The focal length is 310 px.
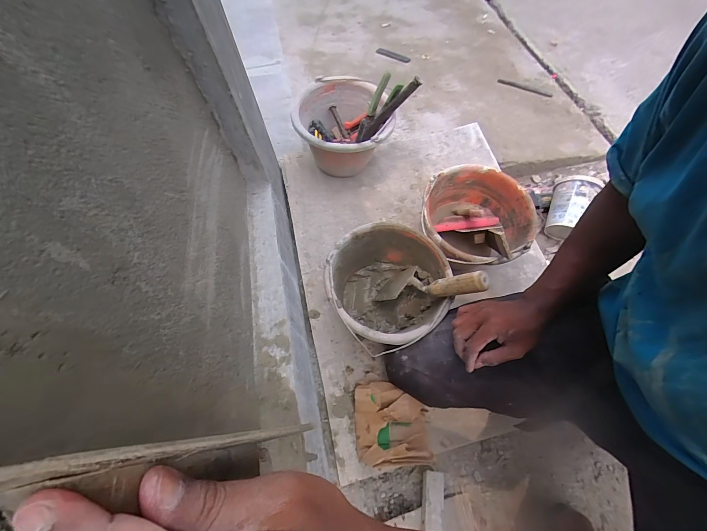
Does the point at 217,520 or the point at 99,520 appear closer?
the point at 99,520

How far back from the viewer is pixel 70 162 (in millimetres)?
203

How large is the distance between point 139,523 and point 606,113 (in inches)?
58.28

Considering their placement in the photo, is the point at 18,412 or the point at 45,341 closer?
the point at 18,412

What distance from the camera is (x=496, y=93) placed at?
3.705ft

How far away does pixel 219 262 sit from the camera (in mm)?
408

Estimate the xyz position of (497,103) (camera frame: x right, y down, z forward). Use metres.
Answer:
(0.510, -0.575, 1.088)

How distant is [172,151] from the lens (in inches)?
13.63

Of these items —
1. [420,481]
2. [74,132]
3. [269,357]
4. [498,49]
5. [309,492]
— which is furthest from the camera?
[498,49]

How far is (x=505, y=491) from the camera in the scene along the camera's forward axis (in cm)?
57.3

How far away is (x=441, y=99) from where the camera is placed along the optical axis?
1081 mm

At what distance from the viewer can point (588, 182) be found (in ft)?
2.629

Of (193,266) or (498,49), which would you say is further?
(498,49)

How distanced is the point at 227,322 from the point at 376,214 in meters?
0.524

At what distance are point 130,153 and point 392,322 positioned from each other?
54.1cm

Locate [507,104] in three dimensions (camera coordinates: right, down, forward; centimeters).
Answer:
(54.4, -56.9, 108.6)

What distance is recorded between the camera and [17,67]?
179 millimetres

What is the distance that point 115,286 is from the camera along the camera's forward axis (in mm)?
220

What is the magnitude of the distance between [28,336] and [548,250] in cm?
99.2

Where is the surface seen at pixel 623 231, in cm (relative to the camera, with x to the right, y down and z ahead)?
(34.9, -4.4, 39.7)

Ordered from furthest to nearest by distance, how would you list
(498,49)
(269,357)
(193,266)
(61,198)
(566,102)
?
(498,49) → (566,102) → (269,357) → (193,266) → (61,198)

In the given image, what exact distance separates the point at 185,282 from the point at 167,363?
8.6 centimetres

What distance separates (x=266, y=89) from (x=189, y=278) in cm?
95.1
